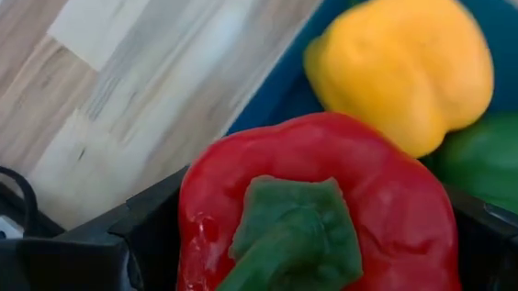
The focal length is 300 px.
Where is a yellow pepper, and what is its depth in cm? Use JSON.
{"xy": [403, 61], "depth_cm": 12.4}
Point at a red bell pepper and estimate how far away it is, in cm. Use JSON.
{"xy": [316, 200], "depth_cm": 7.0}
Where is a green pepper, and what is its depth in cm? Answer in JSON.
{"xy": [503, 162], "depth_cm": 13.3}
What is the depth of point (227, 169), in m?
0.078
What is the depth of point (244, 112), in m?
0.197
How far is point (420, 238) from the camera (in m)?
0.067
